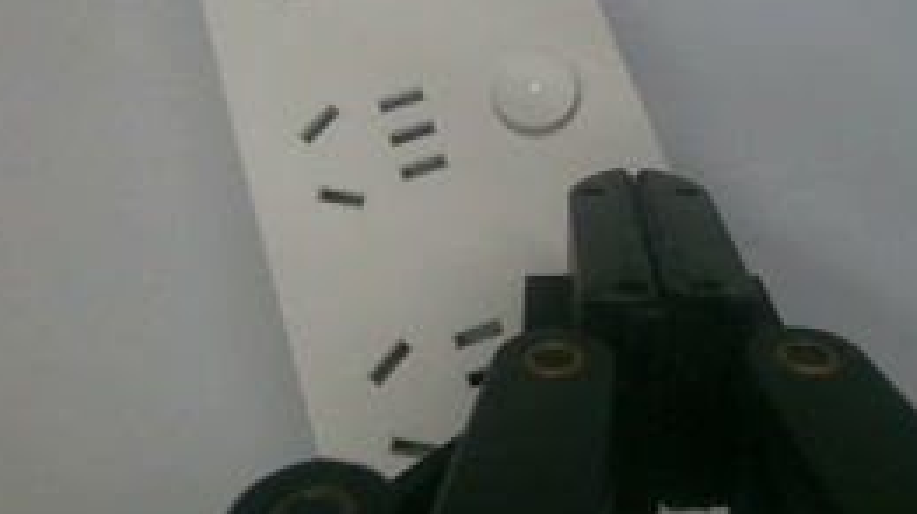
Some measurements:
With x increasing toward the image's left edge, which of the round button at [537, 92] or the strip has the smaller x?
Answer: the round button
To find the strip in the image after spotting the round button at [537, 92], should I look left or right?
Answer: left
